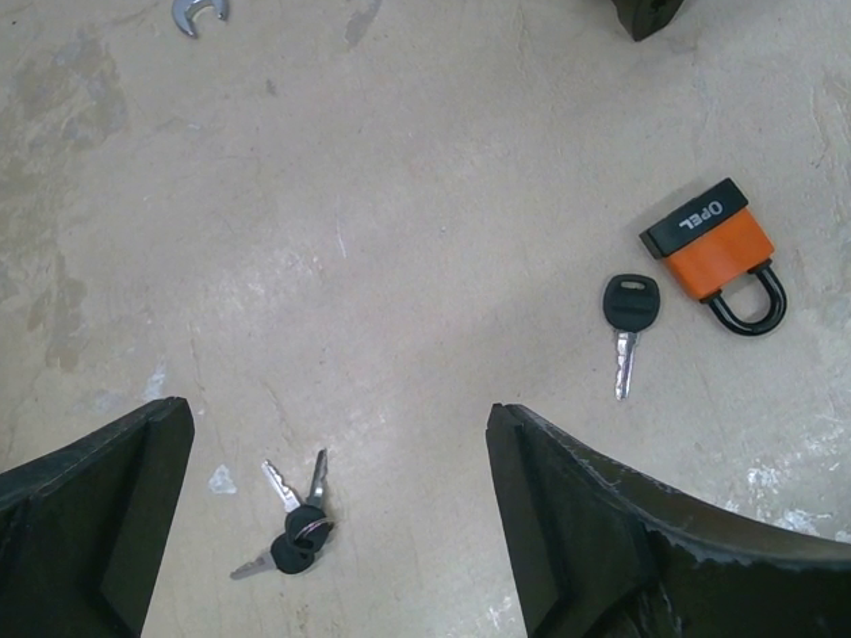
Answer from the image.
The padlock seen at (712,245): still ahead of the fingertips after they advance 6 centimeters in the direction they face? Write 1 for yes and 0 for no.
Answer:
1
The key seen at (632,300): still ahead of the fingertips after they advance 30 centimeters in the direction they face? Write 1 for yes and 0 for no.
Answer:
0
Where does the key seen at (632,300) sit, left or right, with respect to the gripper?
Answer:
right
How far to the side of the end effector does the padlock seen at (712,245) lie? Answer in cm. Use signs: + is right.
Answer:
17
